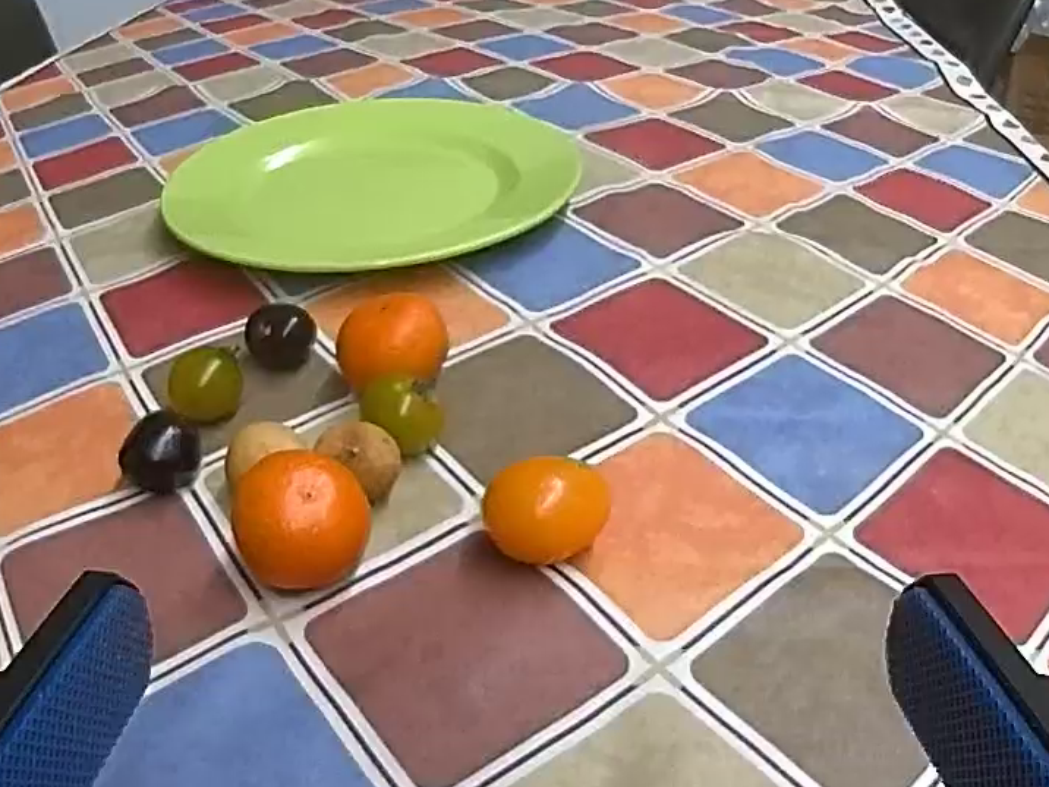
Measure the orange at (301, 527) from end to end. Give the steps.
Real size ≈ 3.9 cm
Edges: (301, 450), (301, 589)
Size in the image = 589 - 450 = 139 px
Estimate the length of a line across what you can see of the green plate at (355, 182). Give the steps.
Real size ≈ 21.5 cm
Edges: (161, 204), (579, 165)
Size in the image = √((579 - 161)² + (204 - 165)²) = 420 px
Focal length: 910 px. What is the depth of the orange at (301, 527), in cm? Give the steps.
Distance = focal length · real size / size in the image = 910 · 3.9 / 139 = 25.5 cm
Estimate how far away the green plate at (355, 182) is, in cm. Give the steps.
Distance = focal length · real size / size in the image = 910 · 21.5 / 420 = 46.6 cm
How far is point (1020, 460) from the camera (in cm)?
28.6
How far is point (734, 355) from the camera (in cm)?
34.5
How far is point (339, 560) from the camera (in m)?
0.236
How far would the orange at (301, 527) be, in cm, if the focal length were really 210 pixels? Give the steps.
Distance = focal length · real size / size in the image = 210 · 3.9 / 139 = 5.9 cm
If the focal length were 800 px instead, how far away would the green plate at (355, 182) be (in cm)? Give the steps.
Distance = focal length · real size / size in the image = 800 · 21.5 / 420 = 41.0 cm
